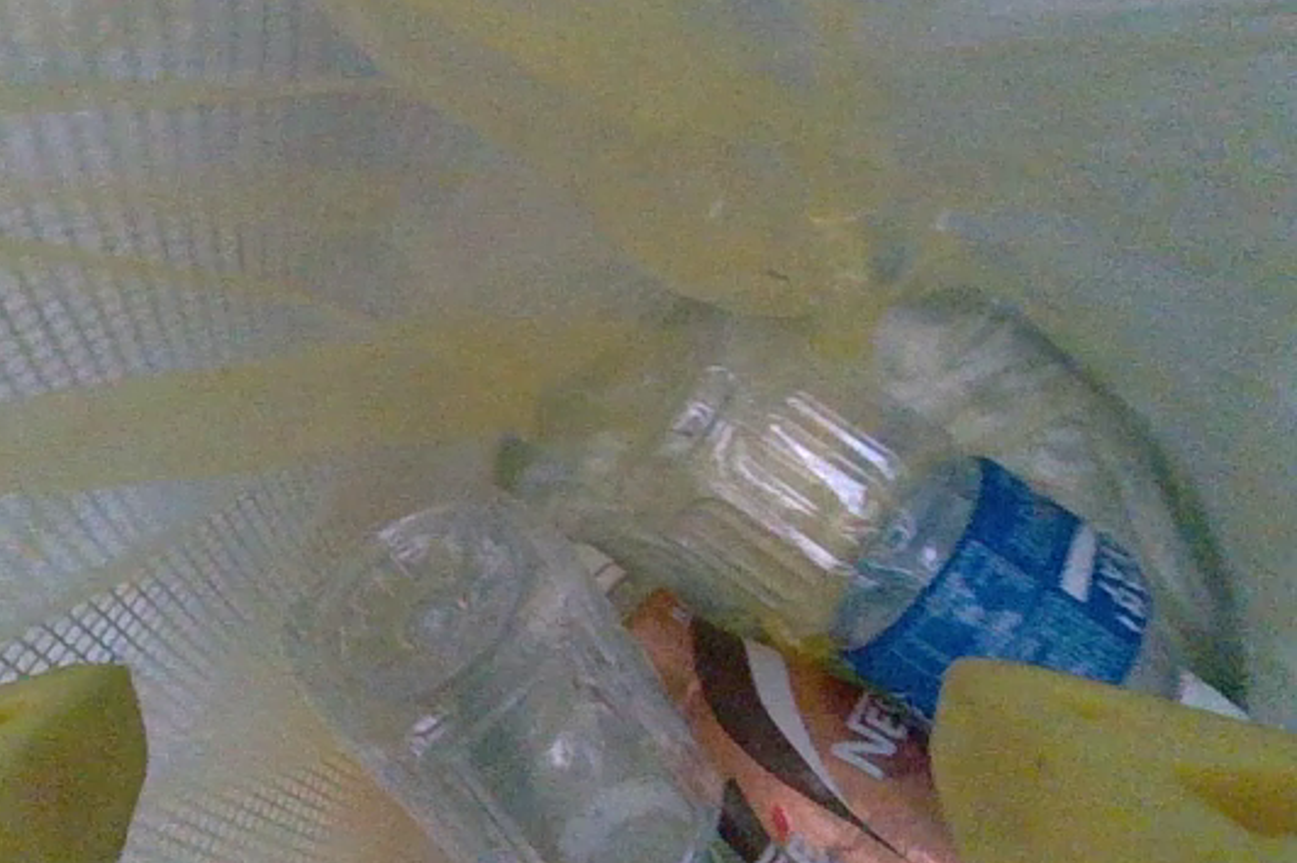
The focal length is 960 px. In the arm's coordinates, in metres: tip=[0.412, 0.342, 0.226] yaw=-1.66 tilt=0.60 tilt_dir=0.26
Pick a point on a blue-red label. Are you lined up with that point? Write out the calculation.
Blue-red label: pixel (1034, 588)
Where the gripper would land if lowered vertically: (675, 547)
Gap right in the image ~ 0.082 m
Gap up in the image ~ -0.008 m
Image right, in the arm's axes = (cos(yaw), sin(yaw)) = (cos(-1.66), sin(-1.66)) = (-0.089, -0.996)
Image up, in the arm's axes = (-sin(yaw), cos(yaw)) = (0.996, -0.089)
Move = gap right * image right + gap up * image up = 0.082 * (-0.089, -0.996) + (-0.008) * (0.996, -0.089) = (-0.015, -0.081) m
Goal = tip + move = (0.412, 0.342) + (-0.015, -0.081) = (0.397, 0.261) m
Distance to move = sqrt((-0.015)**2 + (-0.081)**2) = 0.082 m
Lined up (within 0.02 m)? 0.082 >= 0.02, so no
